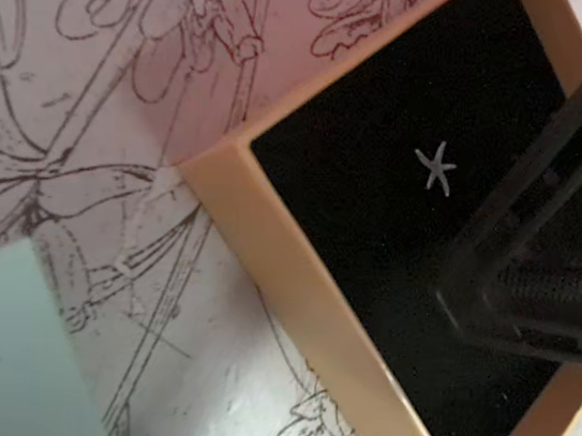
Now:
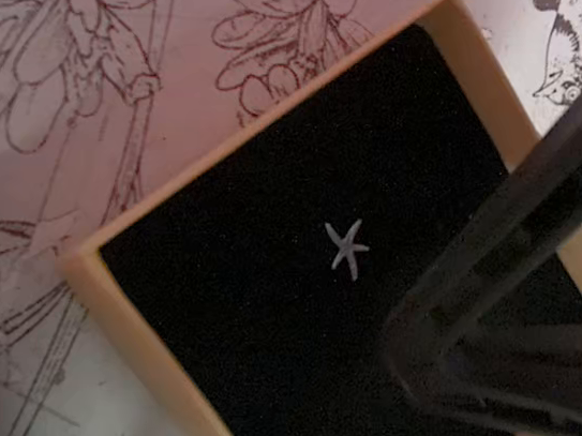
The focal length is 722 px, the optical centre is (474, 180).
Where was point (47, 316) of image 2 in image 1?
[165, 254]
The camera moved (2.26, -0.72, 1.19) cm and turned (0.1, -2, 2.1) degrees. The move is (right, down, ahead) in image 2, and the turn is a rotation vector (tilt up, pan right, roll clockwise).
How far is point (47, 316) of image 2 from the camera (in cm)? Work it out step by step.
Same point in image 1: (165, 254)
Lens distortion: small, but non-square pixels can throw off triangulation
Estimated depth ≈ 13.0 cm
